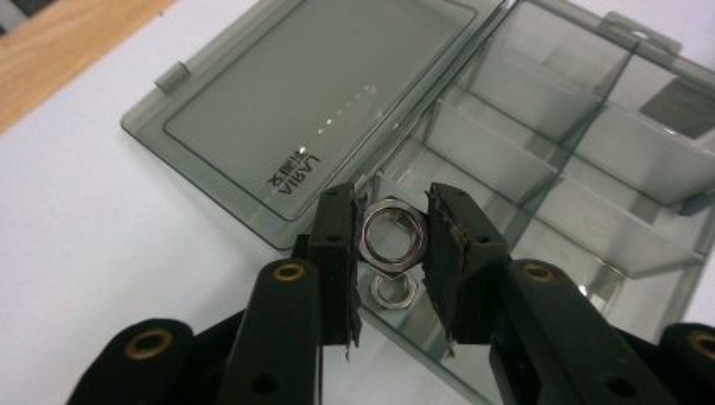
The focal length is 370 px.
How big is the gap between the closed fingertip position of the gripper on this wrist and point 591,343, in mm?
70

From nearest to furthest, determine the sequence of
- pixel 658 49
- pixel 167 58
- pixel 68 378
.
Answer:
1. pixel 68 378
2. pixel 658 49
3. pixel 167 58

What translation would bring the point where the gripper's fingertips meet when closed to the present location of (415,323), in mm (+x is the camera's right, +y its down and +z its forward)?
(18, 50, 62)

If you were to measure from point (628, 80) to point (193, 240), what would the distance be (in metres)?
0.255

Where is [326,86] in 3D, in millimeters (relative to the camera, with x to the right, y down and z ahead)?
(-19, -71, 223)

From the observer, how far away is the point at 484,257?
2.56 inches

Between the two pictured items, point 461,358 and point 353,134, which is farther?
point 353,134

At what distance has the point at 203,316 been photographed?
6.98 inches

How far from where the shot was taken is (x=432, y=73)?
226 mm

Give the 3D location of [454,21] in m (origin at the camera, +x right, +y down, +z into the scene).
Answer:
(0.064, -0.121, 0.243)

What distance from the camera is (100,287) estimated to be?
0.182m

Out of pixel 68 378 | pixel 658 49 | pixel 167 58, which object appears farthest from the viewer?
pixel 167 58

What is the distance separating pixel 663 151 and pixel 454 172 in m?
0.098

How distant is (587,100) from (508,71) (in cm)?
4.2

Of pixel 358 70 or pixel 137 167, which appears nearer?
pixel 137 167

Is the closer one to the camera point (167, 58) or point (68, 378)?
point (68, 378)

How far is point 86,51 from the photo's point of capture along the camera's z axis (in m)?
0.251

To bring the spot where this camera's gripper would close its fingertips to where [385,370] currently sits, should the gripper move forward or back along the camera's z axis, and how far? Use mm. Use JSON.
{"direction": "forward", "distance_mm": 55}

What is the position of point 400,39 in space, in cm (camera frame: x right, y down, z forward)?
(2.8, -10.6, 23.7)

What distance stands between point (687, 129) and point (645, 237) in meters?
0.095

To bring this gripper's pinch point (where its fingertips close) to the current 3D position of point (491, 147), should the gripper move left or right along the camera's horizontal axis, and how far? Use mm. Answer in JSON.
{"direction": "right", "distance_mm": 55}

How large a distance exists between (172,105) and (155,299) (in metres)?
0.111

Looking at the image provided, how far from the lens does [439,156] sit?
0.208 metres

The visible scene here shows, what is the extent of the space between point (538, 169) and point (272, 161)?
0.442 feet

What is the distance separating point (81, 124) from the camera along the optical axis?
0.712ft

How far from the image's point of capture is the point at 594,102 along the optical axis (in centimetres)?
17.6

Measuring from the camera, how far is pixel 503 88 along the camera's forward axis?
0.676 ft
